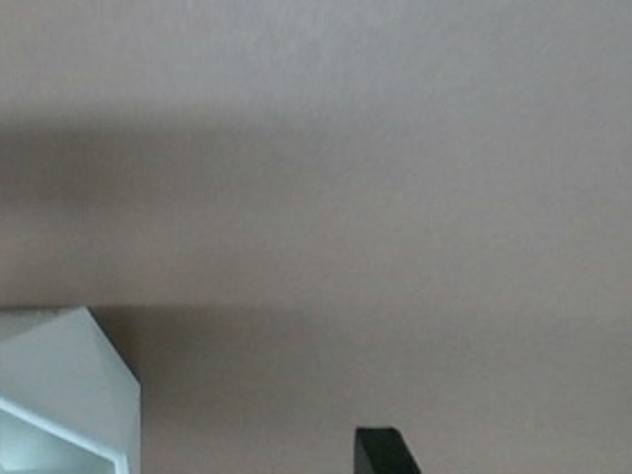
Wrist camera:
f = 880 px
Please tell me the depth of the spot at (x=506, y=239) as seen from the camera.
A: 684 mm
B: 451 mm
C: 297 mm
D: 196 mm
C
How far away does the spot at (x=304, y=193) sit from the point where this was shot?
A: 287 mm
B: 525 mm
A
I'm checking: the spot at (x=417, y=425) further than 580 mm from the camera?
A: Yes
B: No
B
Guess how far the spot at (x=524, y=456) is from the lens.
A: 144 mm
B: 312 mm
B
